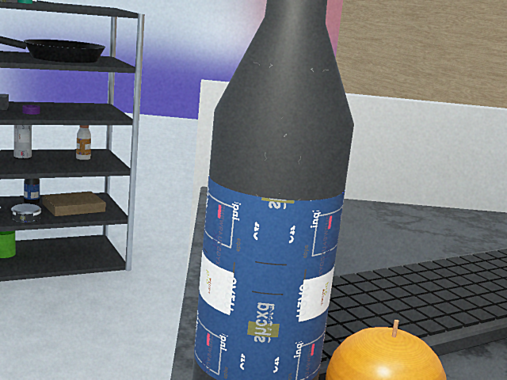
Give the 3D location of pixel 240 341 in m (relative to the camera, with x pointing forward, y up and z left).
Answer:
(0.367, -0.082, 0.007)

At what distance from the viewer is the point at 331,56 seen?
1.149ft

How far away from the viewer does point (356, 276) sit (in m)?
0.604

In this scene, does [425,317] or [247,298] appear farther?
[425,317]

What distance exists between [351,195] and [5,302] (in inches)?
52.46

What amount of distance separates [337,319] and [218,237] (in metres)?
0.191

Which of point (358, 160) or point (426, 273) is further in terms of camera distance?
point (358, 160)

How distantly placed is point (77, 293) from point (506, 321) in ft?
5.357

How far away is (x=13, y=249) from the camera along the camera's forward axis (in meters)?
2.179

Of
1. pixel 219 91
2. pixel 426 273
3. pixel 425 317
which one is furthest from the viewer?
pixel 219 91

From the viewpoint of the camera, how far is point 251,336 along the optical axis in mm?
365

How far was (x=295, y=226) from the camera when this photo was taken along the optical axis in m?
0.348

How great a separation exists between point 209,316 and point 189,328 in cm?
14.7

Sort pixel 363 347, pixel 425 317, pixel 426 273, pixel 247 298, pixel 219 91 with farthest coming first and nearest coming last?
1. pixel 219 91
2. pixel 426 273
3. pixel 425 317
4. pixel 363 347
5. pixel 247 298

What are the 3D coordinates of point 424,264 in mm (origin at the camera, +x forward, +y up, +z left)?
(649, -71, -163)

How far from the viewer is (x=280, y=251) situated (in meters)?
0.351

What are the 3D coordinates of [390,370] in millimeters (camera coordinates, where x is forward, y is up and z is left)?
(375, -99, -76)

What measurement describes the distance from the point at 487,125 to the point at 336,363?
58.2 centimetres

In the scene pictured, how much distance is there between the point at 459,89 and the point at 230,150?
4215 millimetres

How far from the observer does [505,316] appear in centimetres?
55.8

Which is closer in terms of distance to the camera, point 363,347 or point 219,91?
point 363,347

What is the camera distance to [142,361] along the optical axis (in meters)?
1.677

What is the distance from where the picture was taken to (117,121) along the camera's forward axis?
2044mm
